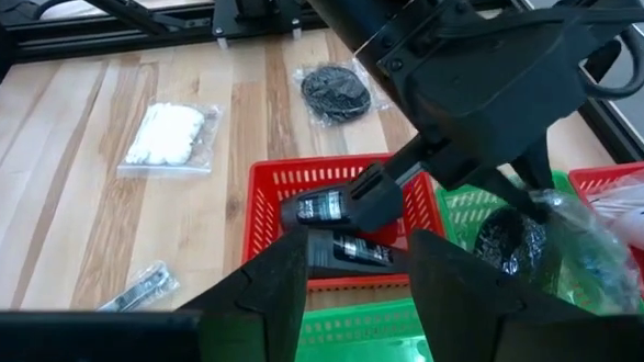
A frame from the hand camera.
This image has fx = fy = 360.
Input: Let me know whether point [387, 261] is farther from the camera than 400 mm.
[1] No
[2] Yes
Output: [1]
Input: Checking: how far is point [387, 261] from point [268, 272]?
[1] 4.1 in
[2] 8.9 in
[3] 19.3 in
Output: [2]
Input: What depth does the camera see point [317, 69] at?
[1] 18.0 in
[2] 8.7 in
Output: [1]
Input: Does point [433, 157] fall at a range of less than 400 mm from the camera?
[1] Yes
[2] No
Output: [1]
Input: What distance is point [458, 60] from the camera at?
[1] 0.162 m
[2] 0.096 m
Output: [1]
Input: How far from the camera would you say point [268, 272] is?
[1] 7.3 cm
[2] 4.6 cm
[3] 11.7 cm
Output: [1]
